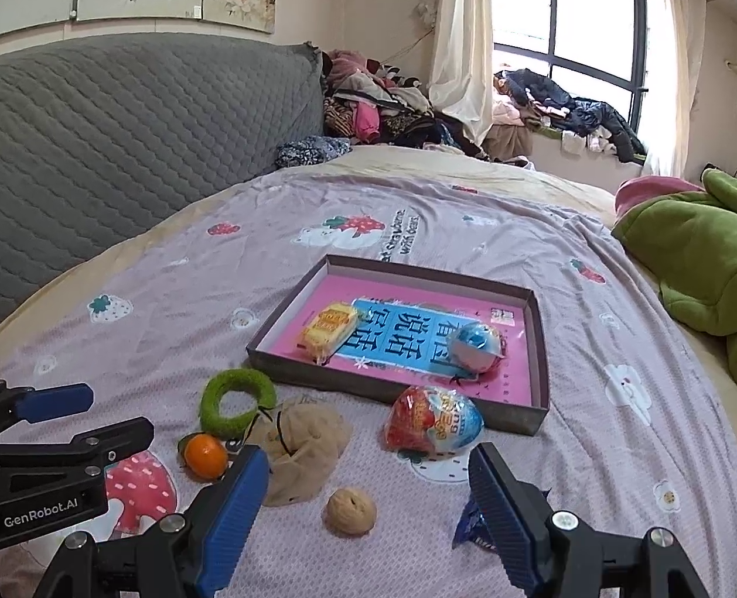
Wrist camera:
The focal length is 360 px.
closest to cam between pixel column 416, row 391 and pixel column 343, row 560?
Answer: Comparing how far pixel column 416, row 391 and pixel column 343, row 560 are from the camera, the nearer is pixel column 343, row 560.
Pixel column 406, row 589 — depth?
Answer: The range from the camera to pixel column 406, row 589 is 0.170m.
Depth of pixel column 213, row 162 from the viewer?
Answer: Relative to the camera, pixel column 213, row 162 sits at a depth of 1.009m.
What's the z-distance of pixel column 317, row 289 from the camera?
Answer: Pixel column 317, row 289 appears at a camera distance of 0.497m.
